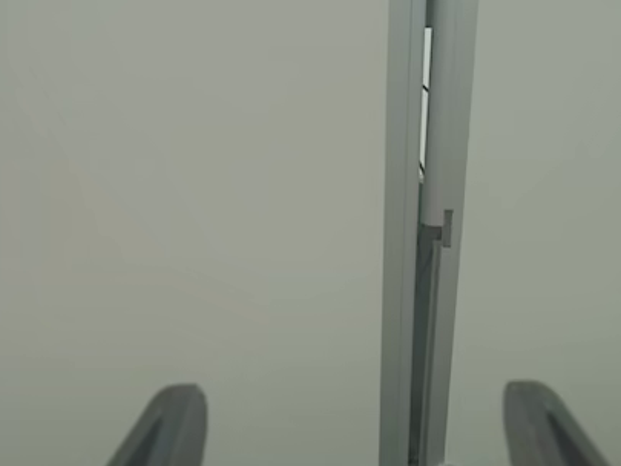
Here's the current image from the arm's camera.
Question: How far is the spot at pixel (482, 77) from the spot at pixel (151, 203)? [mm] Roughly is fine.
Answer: 301 millimeters

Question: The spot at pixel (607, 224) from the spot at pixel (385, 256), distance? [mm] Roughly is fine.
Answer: 216 millimeters

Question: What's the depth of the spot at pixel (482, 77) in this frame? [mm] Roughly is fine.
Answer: 666 millimeters

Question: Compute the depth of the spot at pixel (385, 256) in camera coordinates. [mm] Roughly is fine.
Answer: 680 millimeters

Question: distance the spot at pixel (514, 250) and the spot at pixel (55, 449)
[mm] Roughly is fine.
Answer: 460 millimeters

